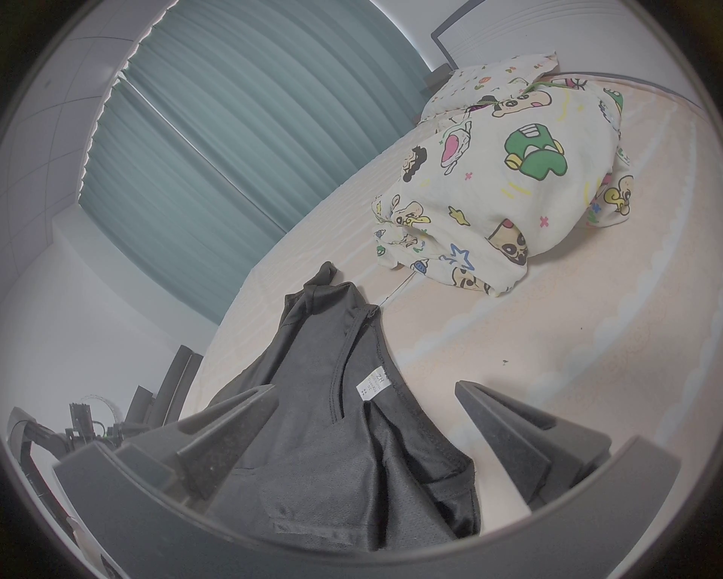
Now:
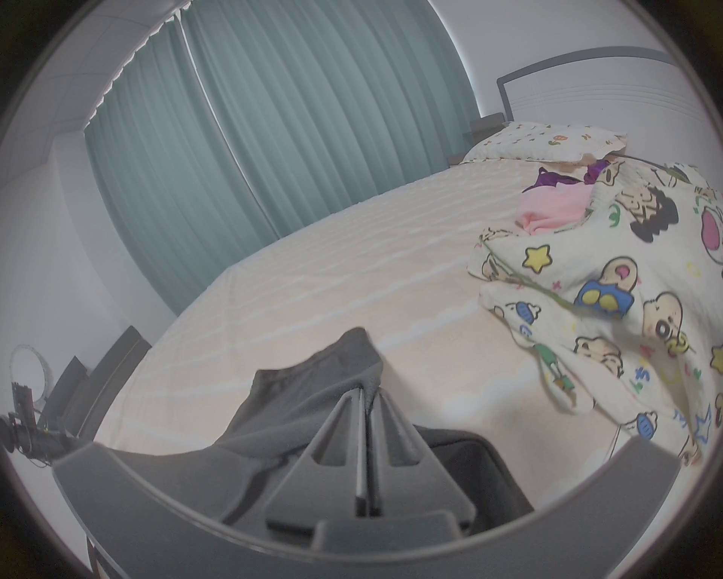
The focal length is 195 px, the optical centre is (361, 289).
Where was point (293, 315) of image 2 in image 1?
[299, 275]
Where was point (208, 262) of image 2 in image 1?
[232, 271]
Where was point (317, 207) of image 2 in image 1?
[310, 197]
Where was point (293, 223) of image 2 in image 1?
[294, 217]
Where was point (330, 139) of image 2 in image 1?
[302, 137]
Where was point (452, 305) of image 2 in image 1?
[364, 242]
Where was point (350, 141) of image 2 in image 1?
[320, 133]
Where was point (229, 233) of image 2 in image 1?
[244, 242]
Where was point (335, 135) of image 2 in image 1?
[305, 132]
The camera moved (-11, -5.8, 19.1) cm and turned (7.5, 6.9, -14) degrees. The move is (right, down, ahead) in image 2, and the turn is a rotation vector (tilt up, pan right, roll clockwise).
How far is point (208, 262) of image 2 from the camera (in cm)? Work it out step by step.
Match in image 1: (232, 271)
Lens distortion: too large to triangulate
Depth ≈ 145.5 cm
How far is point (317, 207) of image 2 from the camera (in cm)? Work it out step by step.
Match in image 1: (310, 197)
Lens distortion: small
Corrected for the turn = (310, 197) rotated by (-7.5, -6.9, 14) degrees = (308, 212)
Disparity in x = 308 − 317 = -9 px, too small to triangulate
Depth ≈ 128.5 cm
